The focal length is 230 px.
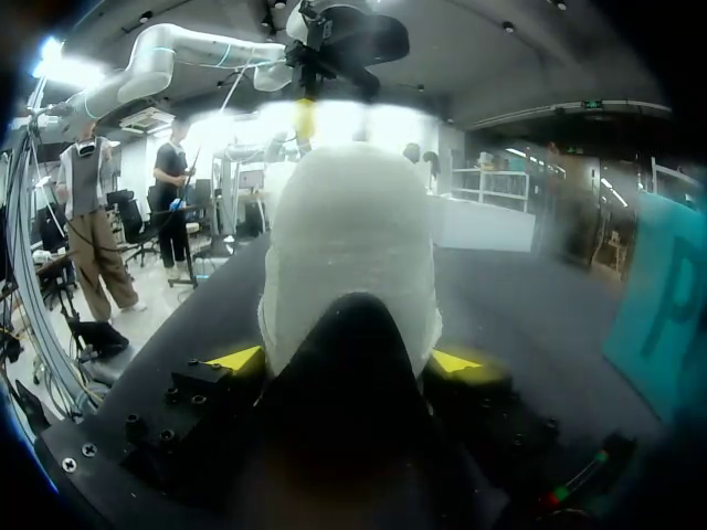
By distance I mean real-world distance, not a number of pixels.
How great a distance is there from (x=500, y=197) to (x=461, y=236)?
3.655 metres

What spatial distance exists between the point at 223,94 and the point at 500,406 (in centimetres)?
549.9

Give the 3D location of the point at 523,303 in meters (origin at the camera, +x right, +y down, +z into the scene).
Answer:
(0.210, 0.042, 0.216)

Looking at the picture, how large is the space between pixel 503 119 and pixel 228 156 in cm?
448.9

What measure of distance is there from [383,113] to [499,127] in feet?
7.870

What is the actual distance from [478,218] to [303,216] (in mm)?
462

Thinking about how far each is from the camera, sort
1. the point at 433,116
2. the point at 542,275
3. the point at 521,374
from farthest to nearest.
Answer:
1. the point at 433,116
2. the point at 542,275
3. the point at 521,374

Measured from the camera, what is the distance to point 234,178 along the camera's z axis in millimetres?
1839

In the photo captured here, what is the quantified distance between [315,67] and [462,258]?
36.7 centimetres

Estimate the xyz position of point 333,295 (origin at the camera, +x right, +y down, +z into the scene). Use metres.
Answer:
(-0.004, 0.009, 0.081)

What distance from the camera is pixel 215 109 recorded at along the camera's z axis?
3.393 m

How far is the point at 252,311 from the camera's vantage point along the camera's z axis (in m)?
0.195

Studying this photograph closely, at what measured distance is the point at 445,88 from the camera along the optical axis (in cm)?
338.7

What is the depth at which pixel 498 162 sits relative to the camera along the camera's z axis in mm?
3025

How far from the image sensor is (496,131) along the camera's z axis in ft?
11.251

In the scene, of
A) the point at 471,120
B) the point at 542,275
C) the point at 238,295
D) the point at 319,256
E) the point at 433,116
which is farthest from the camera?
the point at 433,116

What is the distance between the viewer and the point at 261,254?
0.364 meters

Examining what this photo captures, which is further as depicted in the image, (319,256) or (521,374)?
(521,374)

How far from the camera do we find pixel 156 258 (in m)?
2.711

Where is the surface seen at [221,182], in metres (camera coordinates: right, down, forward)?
(-1.111, -0.763, 1.779)

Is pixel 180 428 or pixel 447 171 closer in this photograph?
pixel 180 428

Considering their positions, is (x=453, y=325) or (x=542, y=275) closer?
(x=453, y=325)

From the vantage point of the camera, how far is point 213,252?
68.77 inches
